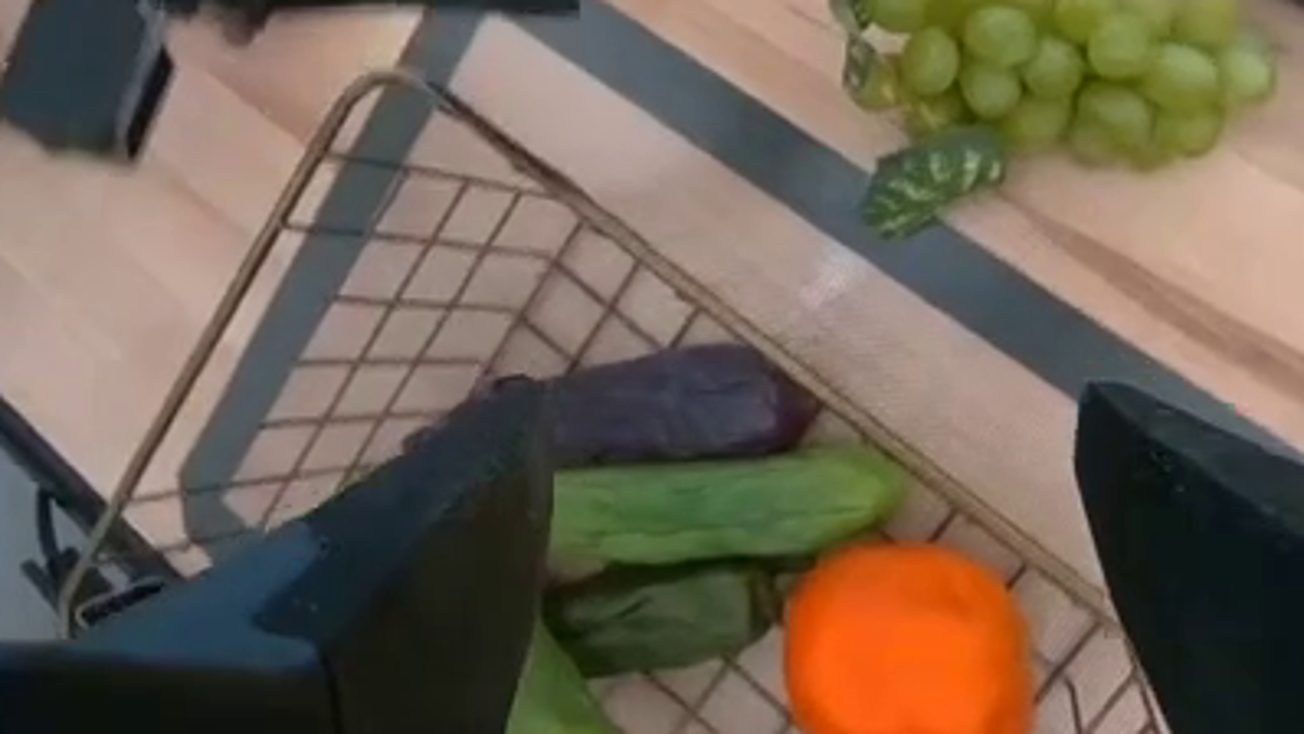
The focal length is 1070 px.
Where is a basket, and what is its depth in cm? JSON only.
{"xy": [493, 280], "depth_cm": 41.7}
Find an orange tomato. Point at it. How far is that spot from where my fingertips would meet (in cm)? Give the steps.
Where the fingertips would meet: pixel (836, 424), depth: about 10.9 cm
Orange tomato: pixel (909, 630), depth: about 29.9 cm
Forward = object depth - fingertip depth = 29.9 - 10.9 = 19.0 cm
Right of the fingertips: about 3.9 cm
Down from the fingertips: about 9.1 cm
Straight-line distance = sqrt(forward^2 + right^2 + down^2) = sqrt(19.0^2 + 3.9^2 + 9.1^2) = 21.4 cm
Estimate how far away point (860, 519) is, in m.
0.339
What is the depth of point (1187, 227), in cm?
33.4
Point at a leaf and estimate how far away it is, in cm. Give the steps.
Position in the image: (945, 168)
Edges: (864, 212), (1002, 143)
Apparent size = sqrt((1002 - 864)^2 + (212 - 143)^2) = 154 px
Physical size: about 4.6 cm
Distance from the camera = focal length * physical size / apparent size = 1070 * 4.6 / 154 = 32.0 cm
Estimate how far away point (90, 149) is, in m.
0.195
